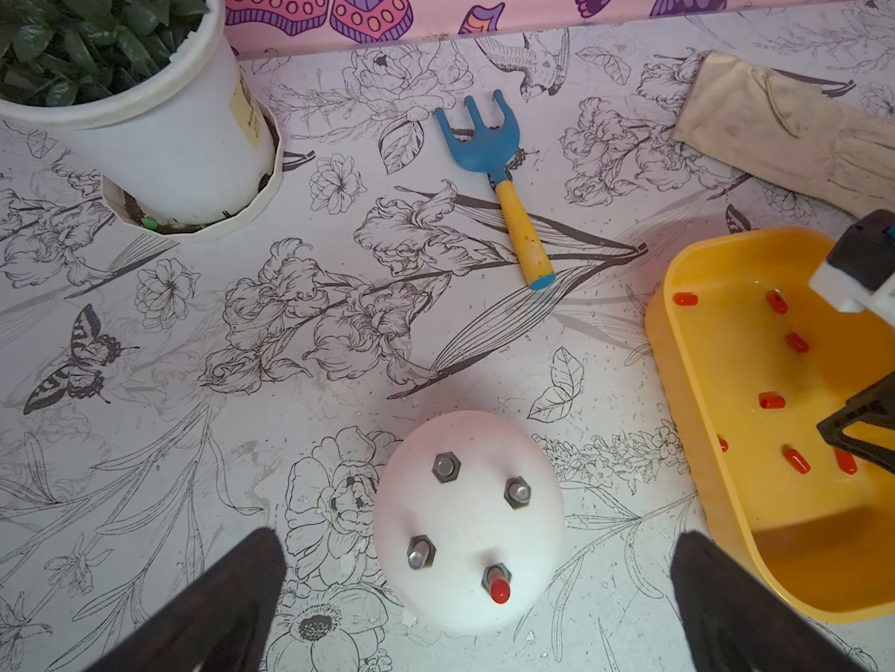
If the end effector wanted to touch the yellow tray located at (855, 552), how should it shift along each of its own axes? The hand-frame displacement from the fingertips to the yellow tray located at (855, 552) is 27.7 cm to the right, 18.3 cm down and 13.0 cm forward.
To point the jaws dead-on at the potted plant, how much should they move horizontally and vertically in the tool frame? The move is 21.8 cm to the left and 7.6 cm up.
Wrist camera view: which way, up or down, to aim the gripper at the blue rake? It's up.
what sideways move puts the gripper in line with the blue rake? It comes to 2.4 cm to the right.
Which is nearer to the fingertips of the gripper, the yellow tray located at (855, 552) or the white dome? It's the white dome.
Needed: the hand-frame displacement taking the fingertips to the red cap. The fingertips need to go 0.9 cm to the right, 9.0 cm down and 4.8 cm forward.
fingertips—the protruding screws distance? roughly 11.8 cm
